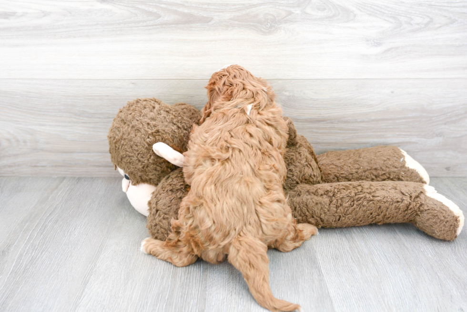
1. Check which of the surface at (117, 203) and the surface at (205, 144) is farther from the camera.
The surface at (117, 203)
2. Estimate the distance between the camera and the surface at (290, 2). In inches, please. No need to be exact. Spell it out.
Thirty-four inches
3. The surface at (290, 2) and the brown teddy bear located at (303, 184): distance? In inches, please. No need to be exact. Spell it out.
Thirteen inches
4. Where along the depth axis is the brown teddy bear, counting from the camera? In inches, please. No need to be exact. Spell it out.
Thirty-three inches
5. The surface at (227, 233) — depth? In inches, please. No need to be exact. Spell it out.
Twenty-seven inches
